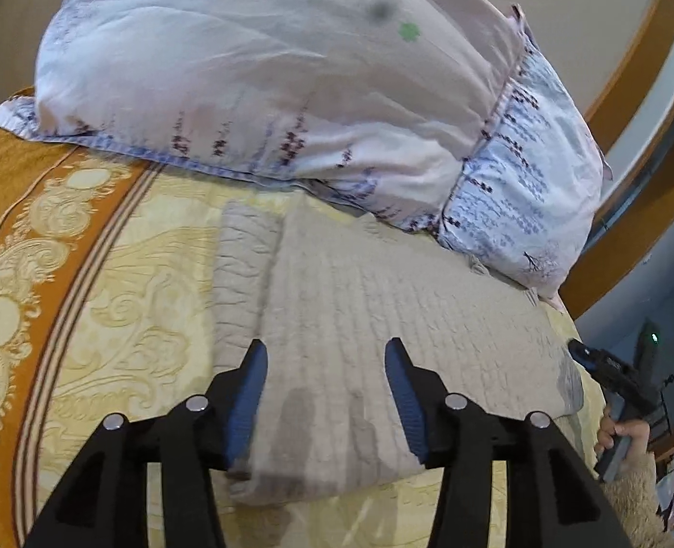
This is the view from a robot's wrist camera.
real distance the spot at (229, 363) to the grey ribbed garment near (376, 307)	12.3 cm
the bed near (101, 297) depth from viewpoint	13.6 cm
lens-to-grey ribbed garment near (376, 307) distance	22.9 cm
